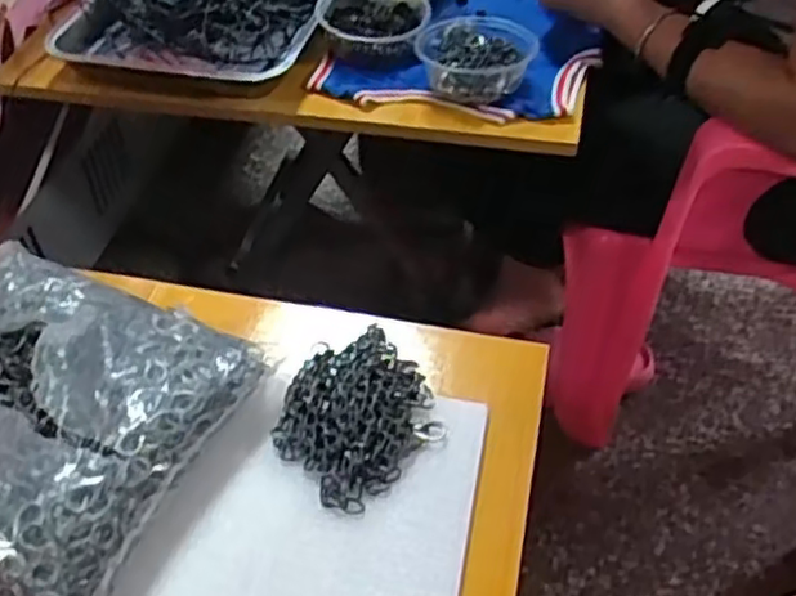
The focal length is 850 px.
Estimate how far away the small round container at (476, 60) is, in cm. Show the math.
Edge pixels: (414, 47), (538, 47)
Physical size ≈ 11.9 cm
Apparent size = 538 − 414 = 124 px
Distance = focal length × physical size ÷ apparent size = 850 × 11.9 ÷ 124 = 81.6 cm
